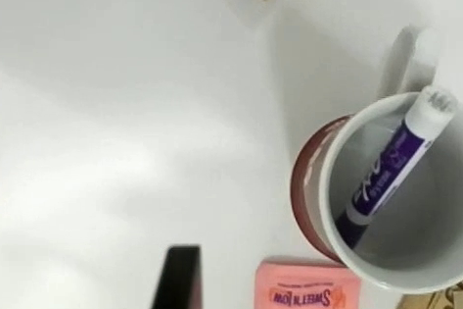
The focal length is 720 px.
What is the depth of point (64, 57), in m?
0.41
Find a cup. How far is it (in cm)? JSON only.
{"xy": [433, 232], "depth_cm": 39.3}
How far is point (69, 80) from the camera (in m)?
0.41
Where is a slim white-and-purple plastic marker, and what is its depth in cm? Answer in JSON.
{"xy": [433, 110], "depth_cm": 31.9}
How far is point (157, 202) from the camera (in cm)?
41.5
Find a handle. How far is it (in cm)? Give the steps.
Location: (424, 41)
Endpoints: (403, 92), (422, 28)
Span in pixels = √((422 − 403)² + (92 − 28)²) = 67 px
True span ≈ 3.1 cm
Distance from the camera = focal length × true span / span in pixels = 720 × 3.1 / 67 = 33.3 cm
